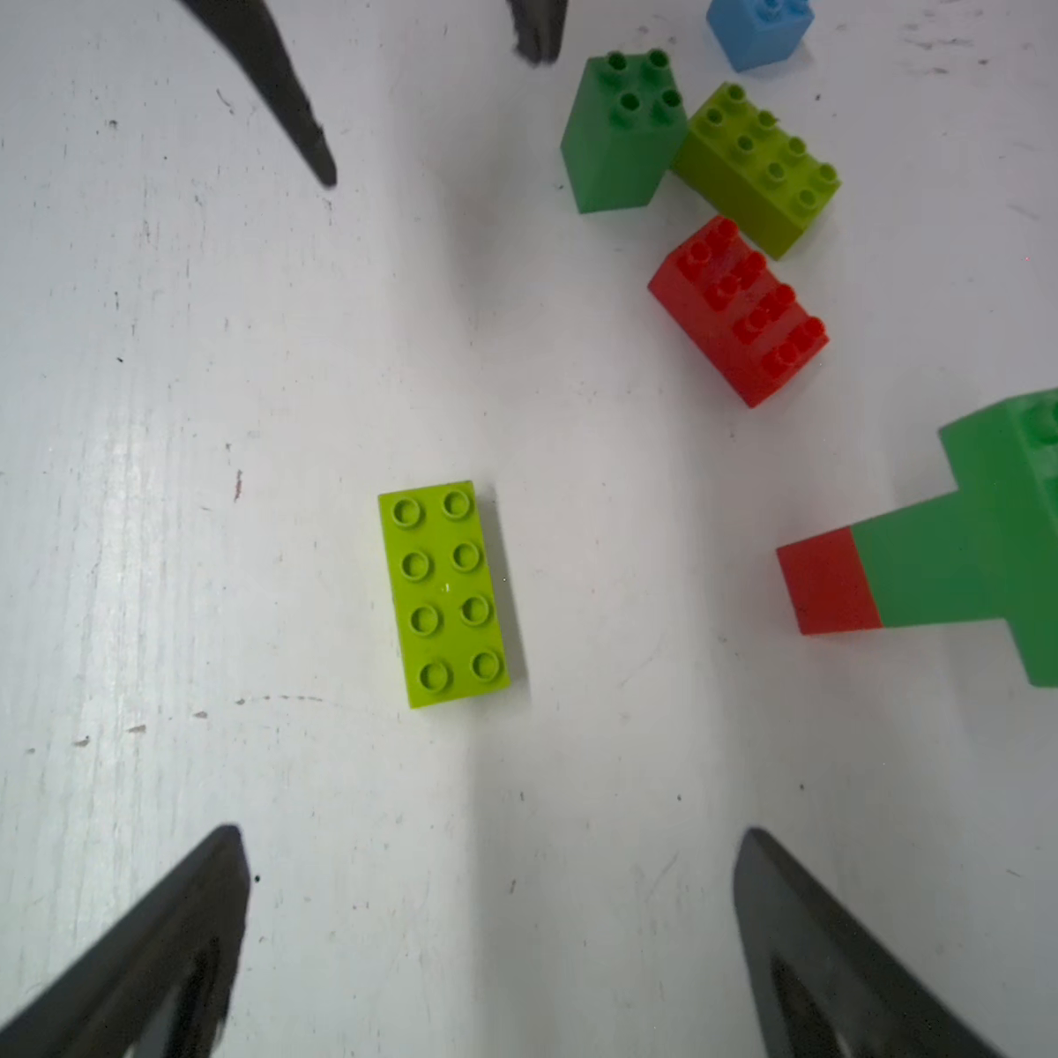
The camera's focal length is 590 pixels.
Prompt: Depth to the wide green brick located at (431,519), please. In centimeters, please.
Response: approximately 19.2 cm

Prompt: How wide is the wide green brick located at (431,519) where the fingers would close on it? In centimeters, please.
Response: approximately 3.1 cm

